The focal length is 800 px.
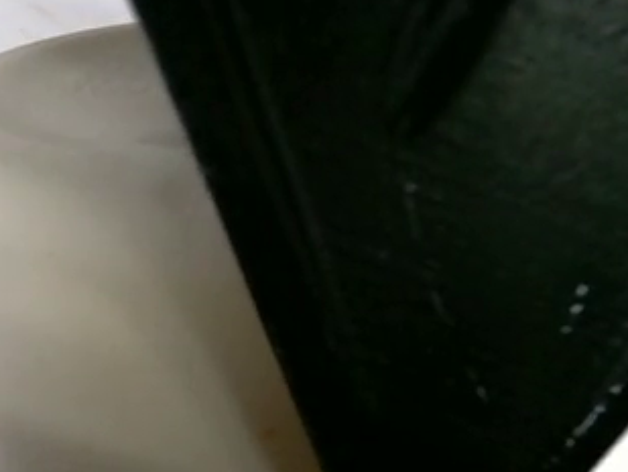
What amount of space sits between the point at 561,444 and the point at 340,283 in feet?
0.060

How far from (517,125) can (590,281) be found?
1.0cm

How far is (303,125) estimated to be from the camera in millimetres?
38

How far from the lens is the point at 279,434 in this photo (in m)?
0.058

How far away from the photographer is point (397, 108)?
0.038 meters

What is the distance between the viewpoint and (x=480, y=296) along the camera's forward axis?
0.138 ft

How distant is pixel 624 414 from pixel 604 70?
2.1 cm

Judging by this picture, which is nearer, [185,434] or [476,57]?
[476,57]

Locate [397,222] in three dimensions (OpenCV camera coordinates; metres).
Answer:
(0.004, -0.001, 0.040)

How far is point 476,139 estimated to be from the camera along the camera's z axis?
39mm

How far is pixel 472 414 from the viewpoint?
46 mm

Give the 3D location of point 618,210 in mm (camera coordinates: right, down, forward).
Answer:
(15, -1, 41)

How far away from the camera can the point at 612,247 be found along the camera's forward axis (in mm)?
42

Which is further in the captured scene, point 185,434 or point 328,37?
point 185,434

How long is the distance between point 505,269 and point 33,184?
32 mm

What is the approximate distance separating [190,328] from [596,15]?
0.032 meters

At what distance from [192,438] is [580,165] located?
0.034 meters

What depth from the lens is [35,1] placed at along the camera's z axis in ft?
0.938

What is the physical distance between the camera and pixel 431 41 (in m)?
0.037

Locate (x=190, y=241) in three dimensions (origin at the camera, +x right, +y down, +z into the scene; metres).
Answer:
(-0.008, 0.000, 0.053)
